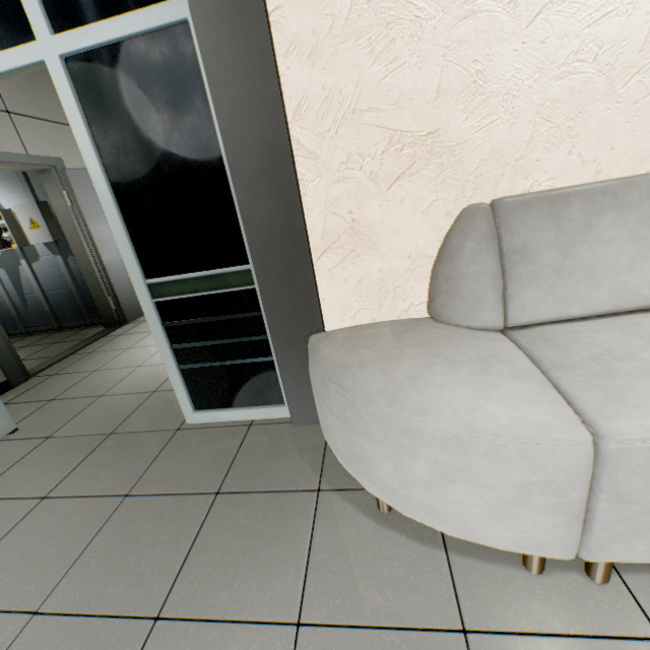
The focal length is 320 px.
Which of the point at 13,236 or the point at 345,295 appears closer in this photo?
the point at 345,295

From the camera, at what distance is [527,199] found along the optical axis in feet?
4.13

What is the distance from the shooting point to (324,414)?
133cm

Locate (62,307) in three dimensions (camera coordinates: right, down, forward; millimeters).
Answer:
(-3970, -269, 4914)

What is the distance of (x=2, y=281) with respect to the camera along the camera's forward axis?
4852mm

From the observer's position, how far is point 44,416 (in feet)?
8.41

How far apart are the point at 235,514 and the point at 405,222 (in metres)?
1.52

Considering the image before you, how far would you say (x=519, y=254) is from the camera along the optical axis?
48.6 inches

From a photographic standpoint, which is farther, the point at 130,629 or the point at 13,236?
the point at 13,236

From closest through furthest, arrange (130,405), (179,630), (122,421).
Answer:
1. (179,630)
2. (122,421)
3. (130,405)

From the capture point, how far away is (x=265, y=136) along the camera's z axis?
1.38m

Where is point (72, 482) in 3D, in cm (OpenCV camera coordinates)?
(-140, 88, 181)

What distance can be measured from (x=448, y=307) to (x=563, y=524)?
81cm

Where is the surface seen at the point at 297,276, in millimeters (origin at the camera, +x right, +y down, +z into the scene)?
(-138, -238, 1603)

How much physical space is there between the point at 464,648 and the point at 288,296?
1.41 meters

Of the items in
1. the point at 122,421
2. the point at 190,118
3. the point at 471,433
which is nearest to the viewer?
the point at 471,433

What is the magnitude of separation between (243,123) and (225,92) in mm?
126

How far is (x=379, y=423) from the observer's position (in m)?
1.03

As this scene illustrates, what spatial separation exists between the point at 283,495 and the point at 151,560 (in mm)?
566

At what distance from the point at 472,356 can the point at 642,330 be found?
0.56 m

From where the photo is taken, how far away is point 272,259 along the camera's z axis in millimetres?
1583

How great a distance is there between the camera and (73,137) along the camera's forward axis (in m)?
4.21

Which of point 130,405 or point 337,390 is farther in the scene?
point 130,405
